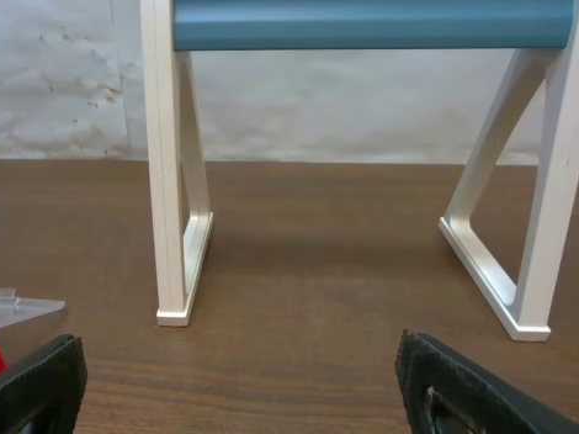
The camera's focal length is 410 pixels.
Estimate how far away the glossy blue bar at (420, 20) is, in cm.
26.6
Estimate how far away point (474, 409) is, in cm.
7.0
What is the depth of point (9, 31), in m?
0.578
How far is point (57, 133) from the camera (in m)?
0.643
